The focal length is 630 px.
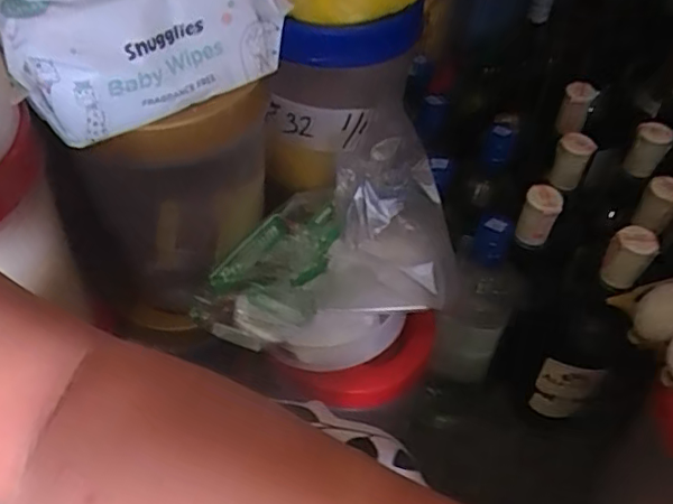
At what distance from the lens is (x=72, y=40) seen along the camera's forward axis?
0.359m

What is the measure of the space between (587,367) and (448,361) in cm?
15.4

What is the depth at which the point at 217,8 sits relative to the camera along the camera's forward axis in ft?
1.363

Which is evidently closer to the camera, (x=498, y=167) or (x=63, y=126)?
(x=63, y=126)

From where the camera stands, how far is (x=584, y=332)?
0.670m

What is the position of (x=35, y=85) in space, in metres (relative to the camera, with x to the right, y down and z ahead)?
(-0.175, -0.097, 0.365)

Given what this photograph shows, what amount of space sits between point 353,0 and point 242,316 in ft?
0.872

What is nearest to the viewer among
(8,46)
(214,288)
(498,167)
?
(8,46)

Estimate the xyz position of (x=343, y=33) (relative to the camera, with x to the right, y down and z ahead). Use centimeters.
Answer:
(0.6, -17.1, 49.1)

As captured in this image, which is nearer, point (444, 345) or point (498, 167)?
point (444, 345)

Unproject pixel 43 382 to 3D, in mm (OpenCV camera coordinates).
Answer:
(-110, 49, 236)

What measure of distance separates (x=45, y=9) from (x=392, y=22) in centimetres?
25.1

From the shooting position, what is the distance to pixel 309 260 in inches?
20.60

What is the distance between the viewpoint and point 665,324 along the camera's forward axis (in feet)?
1.798

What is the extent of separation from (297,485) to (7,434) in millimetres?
112

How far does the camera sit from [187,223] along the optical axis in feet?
1.674

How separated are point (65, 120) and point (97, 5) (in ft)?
0.232

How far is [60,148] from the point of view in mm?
481

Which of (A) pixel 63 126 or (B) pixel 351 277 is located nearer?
(A) pixel 63 126

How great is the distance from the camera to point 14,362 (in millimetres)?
229

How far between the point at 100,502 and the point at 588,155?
1.963ft

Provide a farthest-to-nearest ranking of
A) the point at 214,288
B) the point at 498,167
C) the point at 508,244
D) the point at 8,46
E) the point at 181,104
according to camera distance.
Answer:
the point at 498,167, the point at 508,244, the point at 214,288, the point at 181,104, the point at 8,46

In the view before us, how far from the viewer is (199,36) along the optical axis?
415mm
